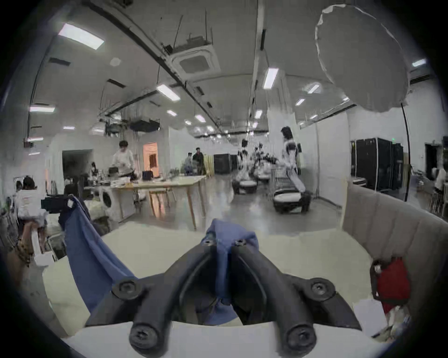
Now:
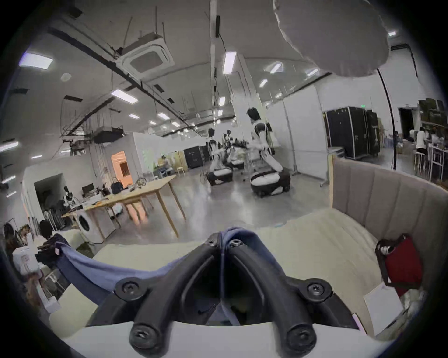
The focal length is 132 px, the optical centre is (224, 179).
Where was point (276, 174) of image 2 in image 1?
[298, 194]
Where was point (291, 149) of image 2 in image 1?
[317, 173]
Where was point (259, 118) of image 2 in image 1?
[291, 137]
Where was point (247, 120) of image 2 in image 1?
[280, 137]
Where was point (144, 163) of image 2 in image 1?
[173, 159]
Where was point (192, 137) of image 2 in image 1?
[223, 144]
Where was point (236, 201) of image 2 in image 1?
[255, 212]
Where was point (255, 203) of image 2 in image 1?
[274, 218]
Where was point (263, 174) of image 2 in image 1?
[286, 192]
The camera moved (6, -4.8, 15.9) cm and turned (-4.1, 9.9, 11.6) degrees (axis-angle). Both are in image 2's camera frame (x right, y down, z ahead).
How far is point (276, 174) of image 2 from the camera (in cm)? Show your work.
Match in image 1: (298, 194)
Lens distortion: too large to triangulate
Depth by eye ≈ 212.4 cm
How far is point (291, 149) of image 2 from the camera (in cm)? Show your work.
Match in image 1: (317, 173)
Lens distortion: too large to triangulate
Depth by eye ≈ 280.0 cm
